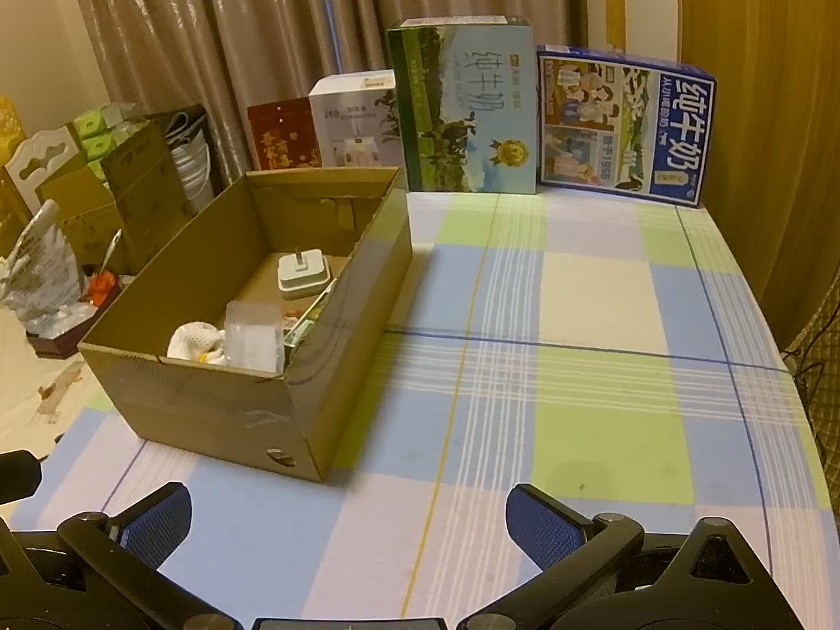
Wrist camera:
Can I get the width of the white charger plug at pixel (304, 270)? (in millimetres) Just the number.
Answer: 65
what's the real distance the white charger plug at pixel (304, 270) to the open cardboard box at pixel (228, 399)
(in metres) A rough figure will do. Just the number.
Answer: 0.27
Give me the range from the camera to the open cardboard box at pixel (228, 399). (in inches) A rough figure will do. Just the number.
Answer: 14
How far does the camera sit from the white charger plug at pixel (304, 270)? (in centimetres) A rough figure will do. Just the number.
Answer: 58
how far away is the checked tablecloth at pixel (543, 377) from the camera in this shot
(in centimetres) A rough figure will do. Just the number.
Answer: 44
